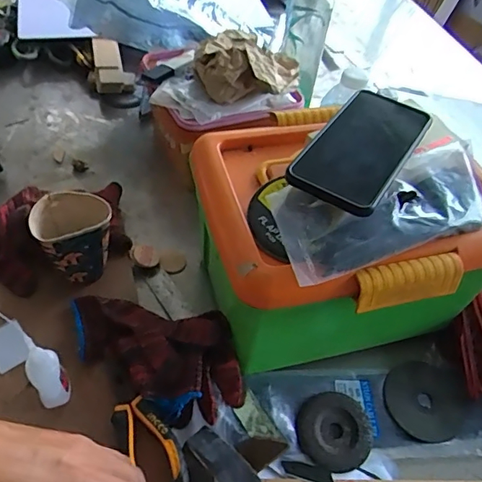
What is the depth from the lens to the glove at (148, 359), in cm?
49.7
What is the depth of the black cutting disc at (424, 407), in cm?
53.3
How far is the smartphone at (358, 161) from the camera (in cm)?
44.4
